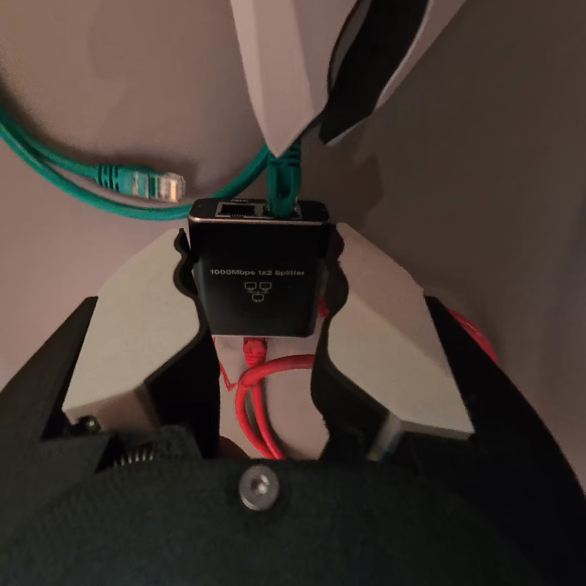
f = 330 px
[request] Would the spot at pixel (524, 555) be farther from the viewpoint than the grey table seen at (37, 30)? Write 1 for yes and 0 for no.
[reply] 0
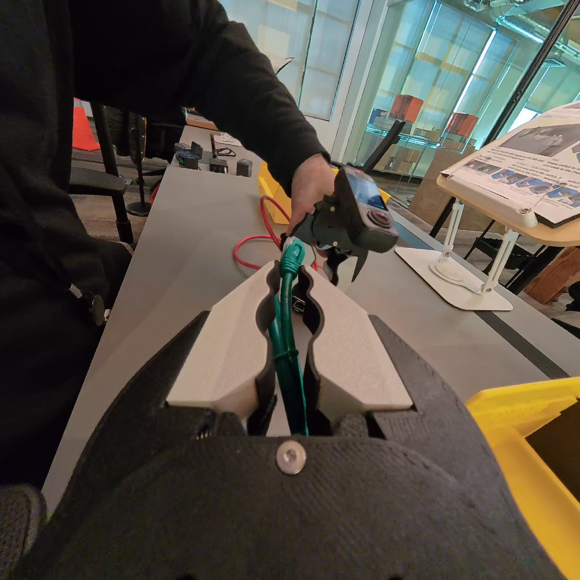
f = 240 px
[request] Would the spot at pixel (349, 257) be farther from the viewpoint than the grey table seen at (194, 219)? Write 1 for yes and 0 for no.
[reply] 0
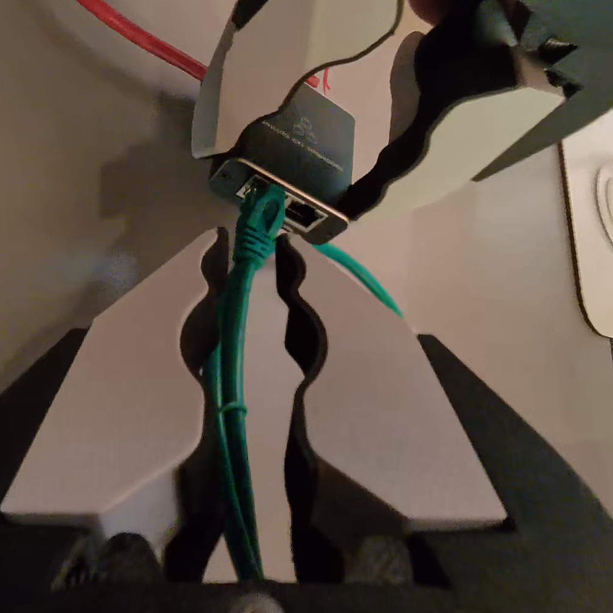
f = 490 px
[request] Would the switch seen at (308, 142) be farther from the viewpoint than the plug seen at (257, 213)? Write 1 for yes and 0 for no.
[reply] 1
